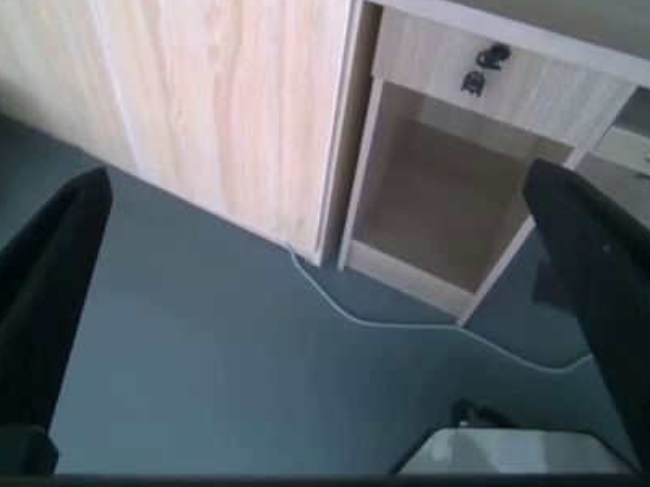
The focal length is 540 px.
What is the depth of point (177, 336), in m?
1.100
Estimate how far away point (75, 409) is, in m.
1.002
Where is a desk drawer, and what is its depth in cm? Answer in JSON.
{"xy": [551, 98], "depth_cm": 65.2}
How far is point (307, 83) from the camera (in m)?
0.791
